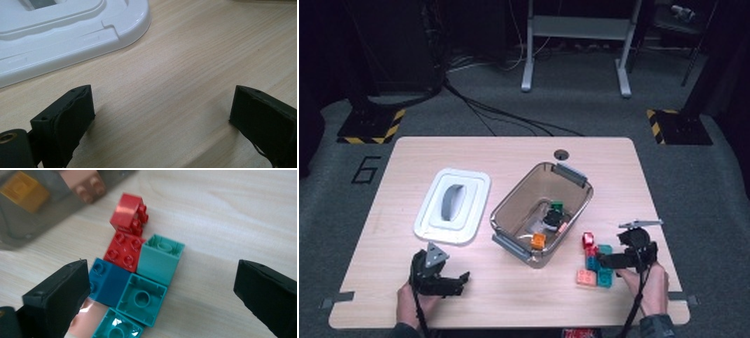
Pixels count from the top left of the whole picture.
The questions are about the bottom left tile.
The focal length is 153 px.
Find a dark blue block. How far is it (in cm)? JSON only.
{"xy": [108, 283], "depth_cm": 12.2}
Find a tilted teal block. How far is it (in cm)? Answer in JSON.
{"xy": [159, 259], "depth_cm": 12.2}
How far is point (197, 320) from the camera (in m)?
0.131
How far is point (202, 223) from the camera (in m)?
0.155
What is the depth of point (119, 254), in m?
0.135
